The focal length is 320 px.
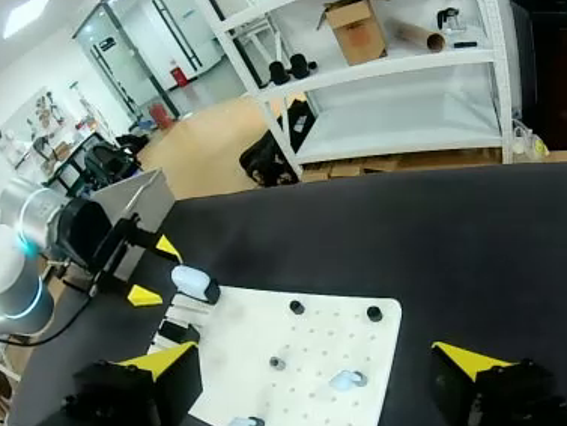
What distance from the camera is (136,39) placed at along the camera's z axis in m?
3.611

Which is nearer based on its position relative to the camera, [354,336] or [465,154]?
[354,336]

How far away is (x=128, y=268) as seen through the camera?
20.78 inches

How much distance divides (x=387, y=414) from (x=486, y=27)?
5.093 feet

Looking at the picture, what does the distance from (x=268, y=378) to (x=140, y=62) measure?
4.673 meters

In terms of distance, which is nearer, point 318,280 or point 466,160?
point 318,280

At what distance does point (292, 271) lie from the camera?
0.358m

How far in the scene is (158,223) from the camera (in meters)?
0.603

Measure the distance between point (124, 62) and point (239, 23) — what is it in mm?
3428

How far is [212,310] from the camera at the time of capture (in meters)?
0.364

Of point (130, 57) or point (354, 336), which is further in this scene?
point (130, 57)

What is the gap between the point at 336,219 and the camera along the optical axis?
387 mm

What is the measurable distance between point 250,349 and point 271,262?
0.115 m

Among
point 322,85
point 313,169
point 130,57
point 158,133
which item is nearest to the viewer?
point 322,85

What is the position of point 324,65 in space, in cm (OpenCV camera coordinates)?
(17.5, -70.9, 140.1)

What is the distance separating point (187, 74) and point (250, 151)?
2499mm

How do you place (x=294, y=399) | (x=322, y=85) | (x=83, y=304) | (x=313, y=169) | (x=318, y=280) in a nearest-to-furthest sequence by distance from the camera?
1. (x=294, y=399)
2. (x=318, y=280)
3. (x=83, y=304)
4. (x=322, y=85)
5. (x=313, y=169)

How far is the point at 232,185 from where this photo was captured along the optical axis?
86.16 inches

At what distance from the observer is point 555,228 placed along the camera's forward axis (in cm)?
23.3

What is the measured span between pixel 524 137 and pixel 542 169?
44.43 inches

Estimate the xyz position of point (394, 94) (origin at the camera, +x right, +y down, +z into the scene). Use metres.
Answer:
(0.639, -0.721, 1.722)

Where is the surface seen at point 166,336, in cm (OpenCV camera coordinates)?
(-14.3, 14.2, 34.0)

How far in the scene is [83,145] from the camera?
9.698 ft
